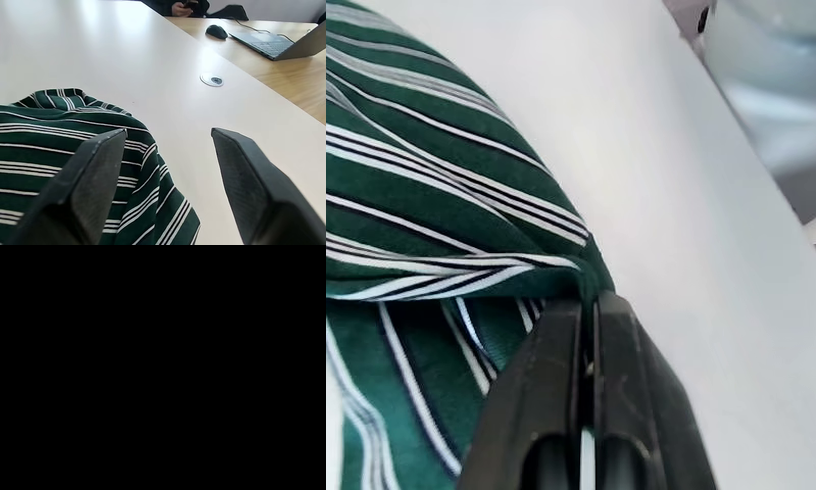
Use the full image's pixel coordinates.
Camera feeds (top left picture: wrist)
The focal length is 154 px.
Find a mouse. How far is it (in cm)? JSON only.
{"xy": [216, 32], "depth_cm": 61.1}
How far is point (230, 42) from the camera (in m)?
0.607
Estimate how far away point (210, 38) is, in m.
0.606
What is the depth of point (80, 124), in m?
0.188
